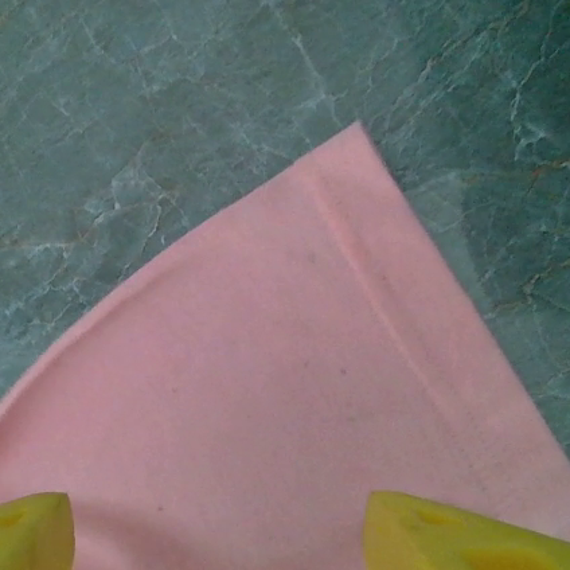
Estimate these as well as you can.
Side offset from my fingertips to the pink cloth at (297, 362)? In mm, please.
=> 25 to the right
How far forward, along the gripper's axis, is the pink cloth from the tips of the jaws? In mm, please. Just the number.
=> 70
